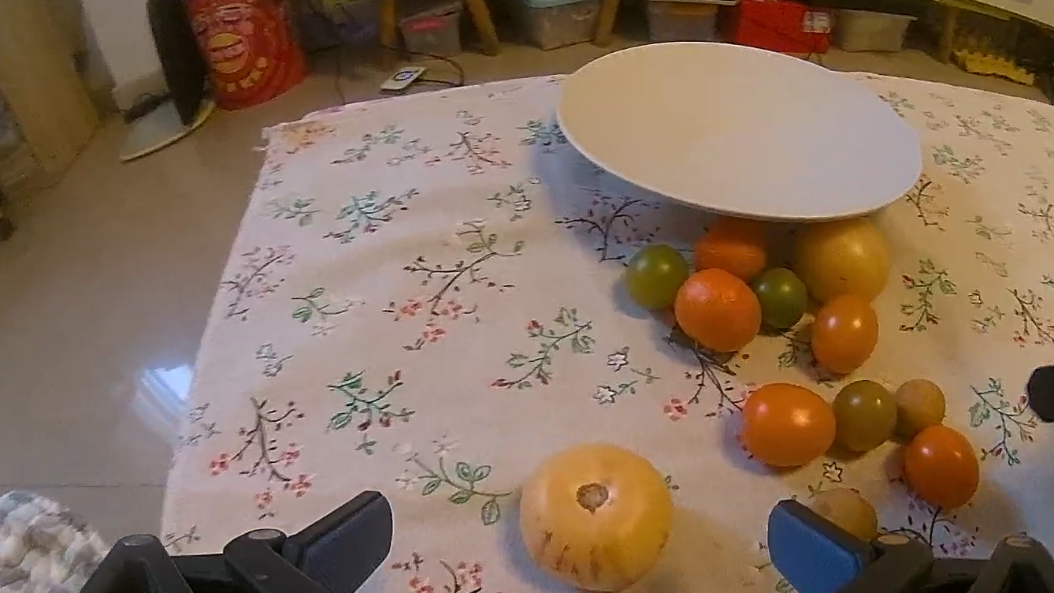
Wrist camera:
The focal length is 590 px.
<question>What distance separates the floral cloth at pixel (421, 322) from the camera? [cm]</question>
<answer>From where the picture was taken, the floral cloth at pixel (421, 322) is about 26.5 centimetres away.</answer>
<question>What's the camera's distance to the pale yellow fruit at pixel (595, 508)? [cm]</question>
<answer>From the viewpoint of this photo, the pale yellow fruit at pixel (595, 508) is 18.0 centimetres away.</answer>
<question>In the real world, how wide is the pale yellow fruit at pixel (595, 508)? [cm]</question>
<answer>The pale yellow fruit at pixel (595, 508) measures 4.8 centimetres across.</answer>
